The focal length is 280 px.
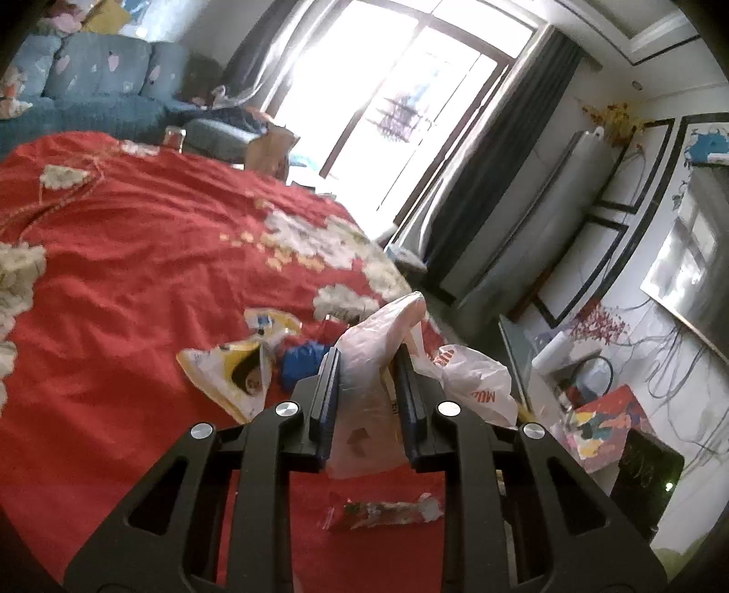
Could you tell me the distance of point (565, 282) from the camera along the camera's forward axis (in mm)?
1515

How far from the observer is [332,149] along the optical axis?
2.233 metres

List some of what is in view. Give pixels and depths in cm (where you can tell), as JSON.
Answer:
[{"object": "small clear wrapper", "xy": [387, 509]}, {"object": "red floral cloth", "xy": [136, 273], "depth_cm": 19.8}, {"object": "thin white plastic bag", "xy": [364, 365], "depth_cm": 9.4}, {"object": "blue scrap", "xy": [302, 360], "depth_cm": 21.8}, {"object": "yellow wrapper", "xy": [237, 370], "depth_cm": 18.2}]

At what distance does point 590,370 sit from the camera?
91.4cm

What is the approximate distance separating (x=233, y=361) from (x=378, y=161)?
2.408 metres

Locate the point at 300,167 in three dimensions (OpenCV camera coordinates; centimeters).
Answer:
(-41.7, -80.4, 168.3)

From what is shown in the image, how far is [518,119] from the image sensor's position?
1.531 m

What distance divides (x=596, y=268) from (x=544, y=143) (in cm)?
103.7

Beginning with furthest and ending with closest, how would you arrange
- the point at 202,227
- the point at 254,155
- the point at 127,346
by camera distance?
the point at 254,155 > the point at 202,227 > the point at 127,346

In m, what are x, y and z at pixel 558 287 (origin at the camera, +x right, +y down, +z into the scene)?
(1.302, -0.023, 1.559)

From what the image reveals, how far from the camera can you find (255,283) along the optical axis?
11.39 inches

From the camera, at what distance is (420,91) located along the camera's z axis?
196.0cm

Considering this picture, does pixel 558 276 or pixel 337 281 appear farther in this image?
pixel 558 276

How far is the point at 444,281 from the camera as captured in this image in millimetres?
2210

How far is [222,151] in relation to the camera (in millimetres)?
1392

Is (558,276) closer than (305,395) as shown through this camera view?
No

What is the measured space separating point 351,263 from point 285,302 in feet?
0.586

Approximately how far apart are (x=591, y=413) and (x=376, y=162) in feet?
7.683
